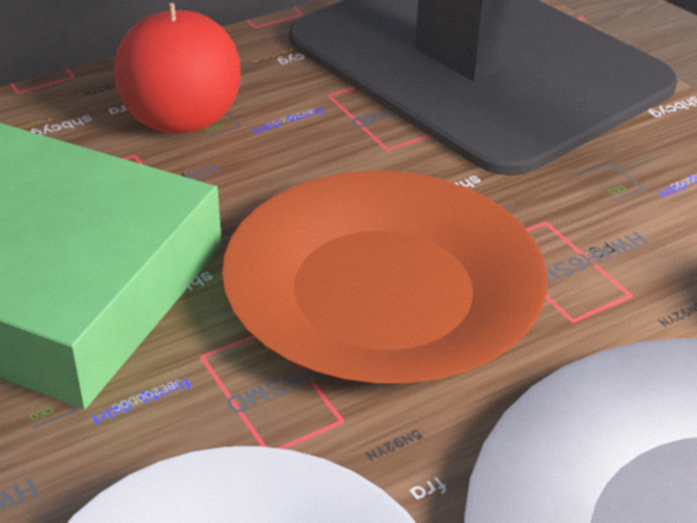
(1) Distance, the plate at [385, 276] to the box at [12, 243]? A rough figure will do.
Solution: Around 187 millimetres.
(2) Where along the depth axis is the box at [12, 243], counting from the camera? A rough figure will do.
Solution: Around 543 millimetres.
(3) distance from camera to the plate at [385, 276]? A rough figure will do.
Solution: Around 587 millimetres.
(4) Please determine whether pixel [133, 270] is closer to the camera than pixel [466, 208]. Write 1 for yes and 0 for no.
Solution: 1
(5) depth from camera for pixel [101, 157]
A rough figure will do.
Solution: Around 599 millimetres.
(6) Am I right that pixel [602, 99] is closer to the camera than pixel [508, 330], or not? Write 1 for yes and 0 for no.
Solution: 0
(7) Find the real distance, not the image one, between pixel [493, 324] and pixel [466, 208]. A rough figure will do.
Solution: Around 88 millimetres.
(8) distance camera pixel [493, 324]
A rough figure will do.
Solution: Around 550 millimetres.
